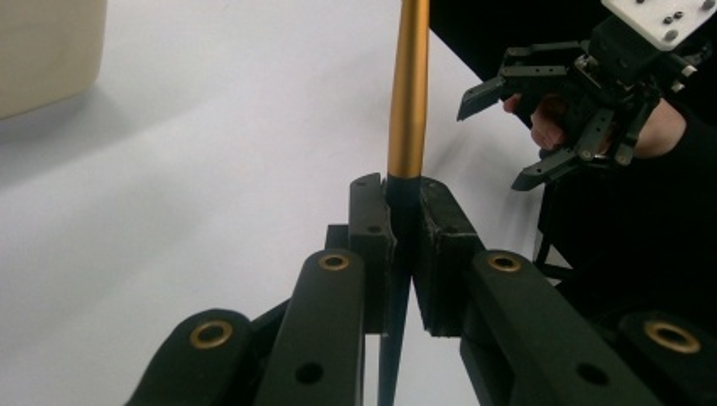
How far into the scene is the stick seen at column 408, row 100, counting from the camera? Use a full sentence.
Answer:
From the look of it, the stick seen at column 408, row 100 is 3.3 inches from the camera.
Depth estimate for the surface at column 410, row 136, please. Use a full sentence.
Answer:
Measured from the camera, the surface at column 410, row 136 is 3.4 inches away.
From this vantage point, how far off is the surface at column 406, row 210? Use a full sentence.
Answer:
The scene depth at the surface at column 406, row 210 is 3.6 inches.
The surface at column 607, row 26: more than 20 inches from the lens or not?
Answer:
no
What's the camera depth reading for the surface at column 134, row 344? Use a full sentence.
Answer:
From the viewpoint of this photo, the surface at column 134, row 344 is 5.9 inches away.
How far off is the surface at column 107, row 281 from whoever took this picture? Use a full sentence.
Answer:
The distance from the camera to the surface at column 107, row 281 is 6.1 inches.
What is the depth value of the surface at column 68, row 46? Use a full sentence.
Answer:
From where the picture was taken, the surface at column 68, row 46 is about 6.0 inches away.
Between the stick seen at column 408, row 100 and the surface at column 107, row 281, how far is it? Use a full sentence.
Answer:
A string stretched from the surface at column 107, row 281 to the stick seen at column 408, row 100 would measure 5.9 inches.
